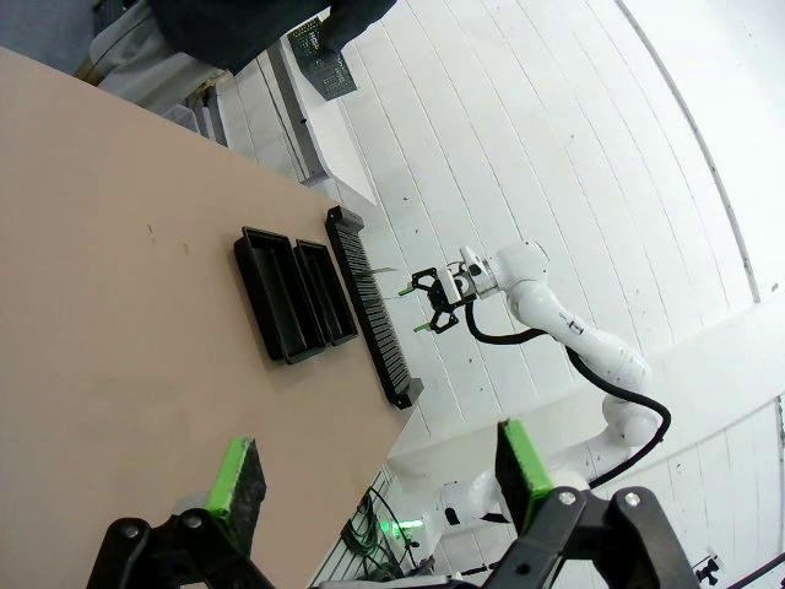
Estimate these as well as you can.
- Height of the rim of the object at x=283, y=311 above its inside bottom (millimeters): 26 mm
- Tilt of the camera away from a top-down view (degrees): 79 degrees
